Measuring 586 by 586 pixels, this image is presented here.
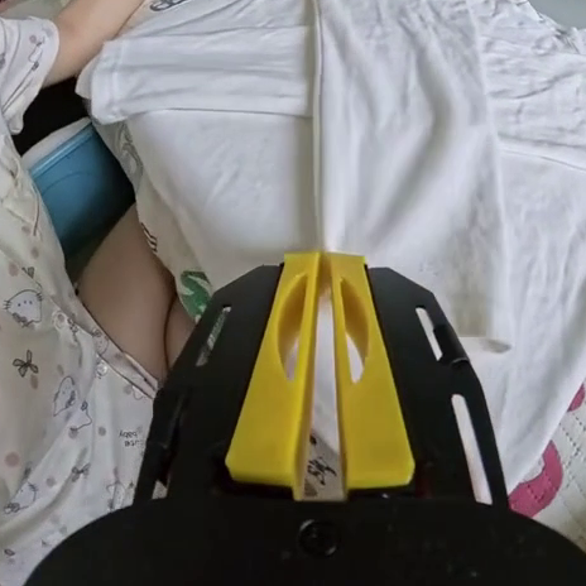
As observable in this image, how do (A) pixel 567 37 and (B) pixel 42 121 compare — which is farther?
(B) pixel 42 121

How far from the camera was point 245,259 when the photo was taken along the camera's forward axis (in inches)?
10.09

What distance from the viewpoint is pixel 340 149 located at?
0.272 meters

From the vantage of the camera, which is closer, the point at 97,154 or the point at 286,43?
the point at 286,43

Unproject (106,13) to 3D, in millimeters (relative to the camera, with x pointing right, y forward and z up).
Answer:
(-300, 400, 419)

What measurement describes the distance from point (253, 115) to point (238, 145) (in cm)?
4.0

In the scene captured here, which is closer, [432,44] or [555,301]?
[555,301]

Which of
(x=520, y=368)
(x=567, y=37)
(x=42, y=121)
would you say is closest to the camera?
(x=520, y=368)

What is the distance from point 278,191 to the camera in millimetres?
270

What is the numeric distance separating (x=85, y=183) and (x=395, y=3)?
30.69 inches

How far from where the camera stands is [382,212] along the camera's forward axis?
0.836 ft

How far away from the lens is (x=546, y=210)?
0.279 m

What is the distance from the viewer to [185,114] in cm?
30.6

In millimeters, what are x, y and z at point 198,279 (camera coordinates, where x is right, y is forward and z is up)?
(-95, 352, 12)

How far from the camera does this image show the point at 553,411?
0.680 feet

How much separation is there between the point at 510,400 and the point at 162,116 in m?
0.384

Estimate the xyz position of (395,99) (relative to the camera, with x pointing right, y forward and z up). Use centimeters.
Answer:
(9.9, 30.5, 18.8)

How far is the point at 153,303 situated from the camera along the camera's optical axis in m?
0.593

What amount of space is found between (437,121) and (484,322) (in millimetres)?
197

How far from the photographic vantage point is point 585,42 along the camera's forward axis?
0.456 metres

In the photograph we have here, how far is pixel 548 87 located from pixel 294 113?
0.379 metres

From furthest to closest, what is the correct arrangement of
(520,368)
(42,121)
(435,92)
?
(42,121) > (435,92) > (520,368)

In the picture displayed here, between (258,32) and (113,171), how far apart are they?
2.016 ft
